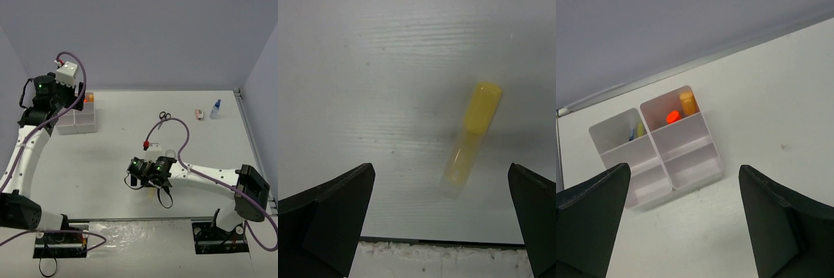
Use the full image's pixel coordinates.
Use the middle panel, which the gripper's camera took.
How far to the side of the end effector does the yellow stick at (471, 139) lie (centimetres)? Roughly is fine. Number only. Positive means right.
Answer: +3
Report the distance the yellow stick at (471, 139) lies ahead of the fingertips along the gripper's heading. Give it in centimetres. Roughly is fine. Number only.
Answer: 6
